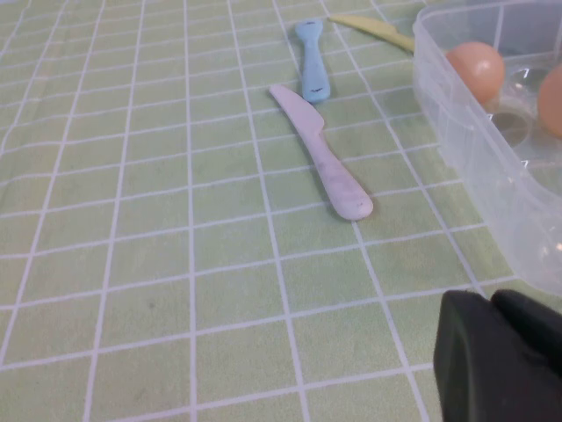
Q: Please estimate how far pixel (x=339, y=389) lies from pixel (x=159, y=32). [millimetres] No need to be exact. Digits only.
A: 440
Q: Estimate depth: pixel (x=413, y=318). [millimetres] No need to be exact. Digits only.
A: 259
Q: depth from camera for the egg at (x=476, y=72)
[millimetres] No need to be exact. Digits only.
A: 349
